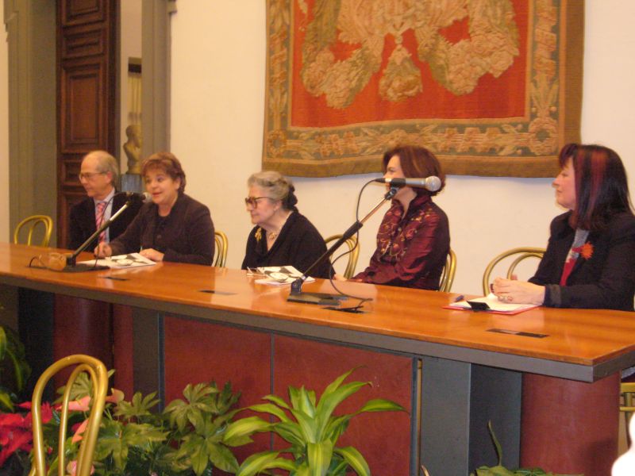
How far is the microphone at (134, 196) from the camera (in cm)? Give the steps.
Edge pixels: (125, 196), (150, 196)
True size parallel to the image plane ≈ 12.4 cm
Size in the image = 150 − 125 = 25 px
Focal length ≈ 900 px
Distance from the camera = focal length × true size / size in the image = 900 × 12.4 / 25 = 446.4 cm
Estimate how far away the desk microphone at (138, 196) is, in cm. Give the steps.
Edge pixels: (124, 197), (150, 197)
True size parallel to the image plane ≈ 12.4 cm
Size in the image = 150 − 124 = 26 px
Distance from the camera = focal length × true size / size in the image = 900 × 12.4 / 26 = 429.2 cm
